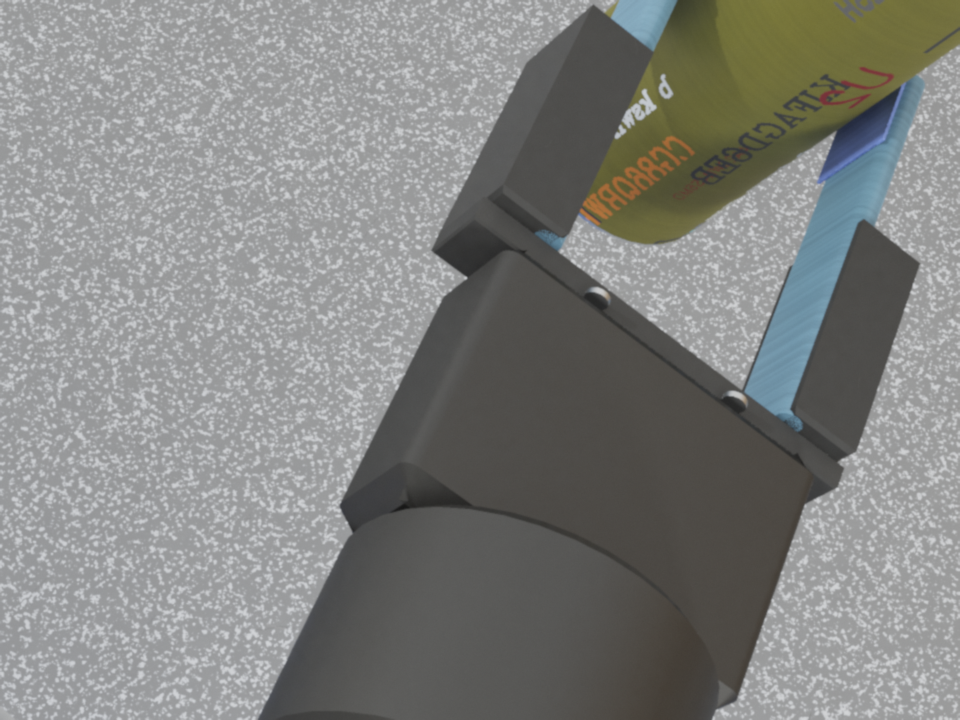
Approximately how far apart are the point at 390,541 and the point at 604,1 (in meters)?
1.634

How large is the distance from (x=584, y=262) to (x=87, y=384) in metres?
0.397

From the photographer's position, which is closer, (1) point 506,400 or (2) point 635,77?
(1) point 506,400

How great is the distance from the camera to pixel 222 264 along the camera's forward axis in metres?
1.784

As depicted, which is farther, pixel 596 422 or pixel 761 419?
pixel 761 419

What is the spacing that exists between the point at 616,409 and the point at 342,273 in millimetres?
1375

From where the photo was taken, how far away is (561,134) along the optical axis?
0.444m

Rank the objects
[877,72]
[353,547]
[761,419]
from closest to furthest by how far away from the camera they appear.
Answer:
[353,547] → [761,419] → [877,72]

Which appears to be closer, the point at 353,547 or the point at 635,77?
the point at 353,547

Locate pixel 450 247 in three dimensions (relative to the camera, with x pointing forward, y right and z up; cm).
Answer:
(44.0, -0.6, 2.1)

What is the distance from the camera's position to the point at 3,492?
64.96 inches

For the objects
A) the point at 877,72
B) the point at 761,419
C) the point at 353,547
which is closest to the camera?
the point at 353,547

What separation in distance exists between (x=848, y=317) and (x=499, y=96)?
4.792ft

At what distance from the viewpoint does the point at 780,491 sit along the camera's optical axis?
43.8 centimetres

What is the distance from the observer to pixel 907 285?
1.572 ft

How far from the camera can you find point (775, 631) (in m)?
1.653

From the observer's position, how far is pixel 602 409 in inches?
16.65

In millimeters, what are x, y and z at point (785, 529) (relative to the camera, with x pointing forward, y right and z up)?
(435, 57, -32)

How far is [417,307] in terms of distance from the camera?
5.842 feet

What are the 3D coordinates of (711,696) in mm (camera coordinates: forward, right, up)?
(396, 39, -57)

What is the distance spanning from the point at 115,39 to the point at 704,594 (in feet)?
5.086

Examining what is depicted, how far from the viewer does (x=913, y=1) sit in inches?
18.06

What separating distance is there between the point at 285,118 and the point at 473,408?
4.881 feet
